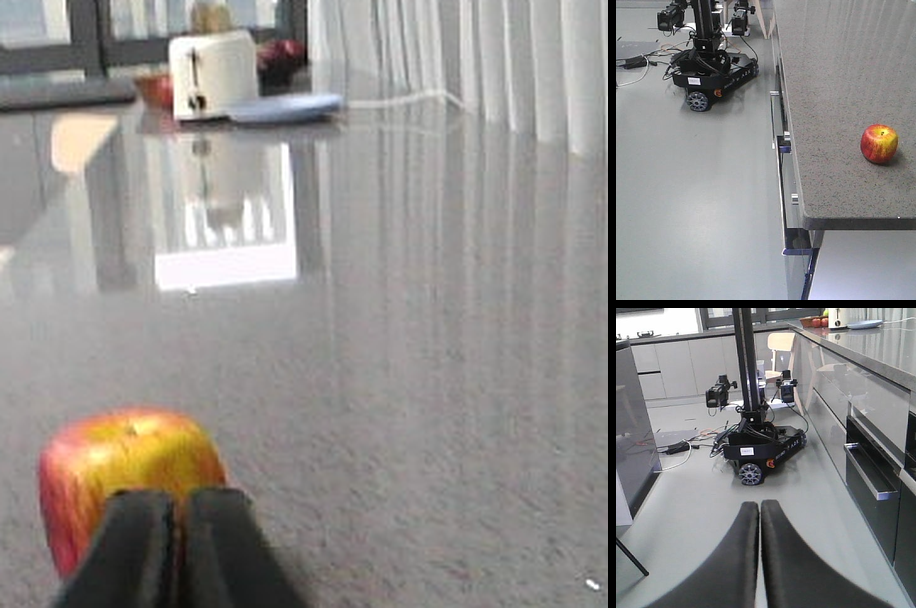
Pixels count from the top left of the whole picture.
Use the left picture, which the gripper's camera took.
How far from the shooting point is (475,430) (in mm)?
580

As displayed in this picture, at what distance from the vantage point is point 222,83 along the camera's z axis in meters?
2.23

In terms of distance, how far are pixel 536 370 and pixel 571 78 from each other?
91.0cm

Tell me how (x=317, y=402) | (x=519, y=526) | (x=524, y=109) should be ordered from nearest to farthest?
(x=519, y=526) < (x=317, y=402) < (x=524, y=109)

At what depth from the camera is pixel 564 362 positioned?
0.68 metres

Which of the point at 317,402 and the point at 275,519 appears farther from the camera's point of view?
the point at 317,402

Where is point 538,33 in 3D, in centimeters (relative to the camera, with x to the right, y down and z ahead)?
(31.6, -36.8, 161.7)

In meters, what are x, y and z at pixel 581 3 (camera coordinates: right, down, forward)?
(0.328, -0.361, 1.431)

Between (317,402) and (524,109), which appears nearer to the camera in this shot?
(317,402)

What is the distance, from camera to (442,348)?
0.72 metres

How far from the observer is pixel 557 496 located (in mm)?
503

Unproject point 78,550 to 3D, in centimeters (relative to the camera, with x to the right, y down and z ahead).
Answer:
(-7.8, 8.6, 39.9)

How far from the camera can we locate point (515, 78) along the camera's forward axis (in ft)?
5.78

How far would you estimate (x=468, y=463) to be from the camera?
0.54 m

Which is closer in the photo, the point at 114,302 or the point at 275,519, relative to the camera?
the point at 275,519

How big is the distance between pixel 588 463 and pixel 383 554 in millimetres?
127

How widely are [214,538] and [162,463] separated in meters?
0.29

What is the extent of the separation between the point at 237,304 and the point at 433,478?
1.177ft

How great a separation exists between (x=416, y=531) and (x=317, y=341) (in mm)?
288

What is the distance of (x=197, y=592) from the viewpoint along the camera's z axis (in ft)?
0.33

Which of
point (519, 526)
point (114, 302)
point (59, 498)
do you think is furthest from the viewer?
point (114, 302)

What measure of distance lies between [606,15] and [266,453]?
91.9 cm

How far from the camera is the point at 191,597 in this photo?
0.10 meters
